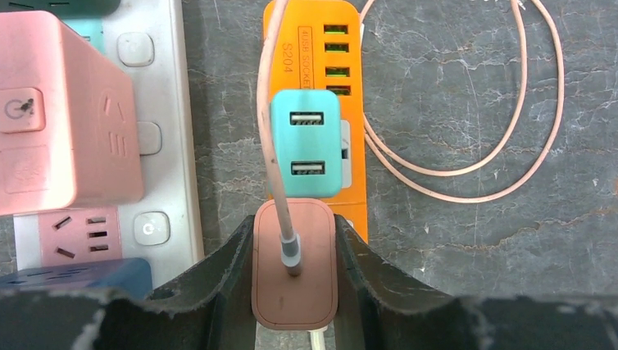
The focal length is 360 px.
1. Could you estimate how far the spot at pixel (417,66) is from the camera?
22 cm
2. Tell me the distance from the viewpoint to the spot at pixel (515,108).
23 cm
3. what is distance between the spot at pixel (46,269) and the spot at pixel (201,15)
15 cm
4. How distant is the spot at pixel (303,207) from the spot at pixel (260,171)?
8 cm
5. Quick one: depth of the spot at pixel (303,207)?
12 cm
